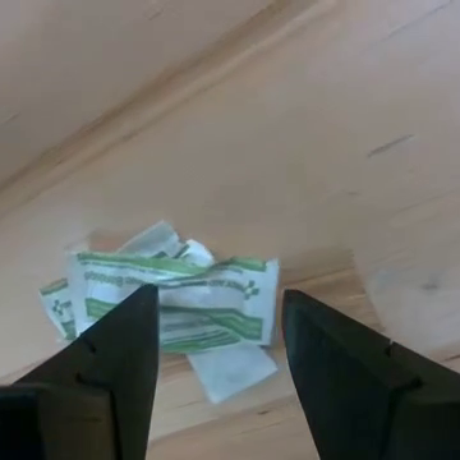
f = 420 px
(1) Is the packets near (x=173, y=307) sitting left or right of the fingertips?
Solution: Left, judging by the image.
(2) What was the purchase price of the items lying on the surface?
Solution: The photograph does not show this.
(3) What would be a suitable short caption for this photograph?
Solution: Gripper above printed packets on wood
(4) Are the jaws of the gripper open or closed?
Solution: Open
